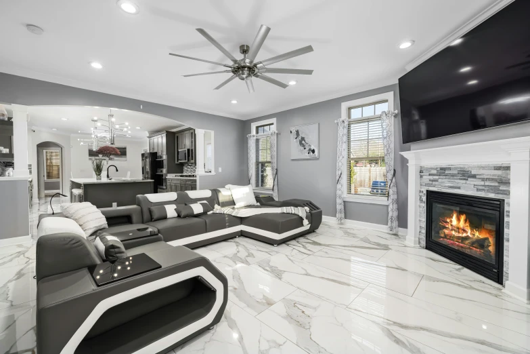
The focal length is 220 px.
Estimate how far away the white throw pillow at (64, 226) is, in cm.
164.3
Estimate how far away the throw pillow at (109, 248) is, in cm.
168.6
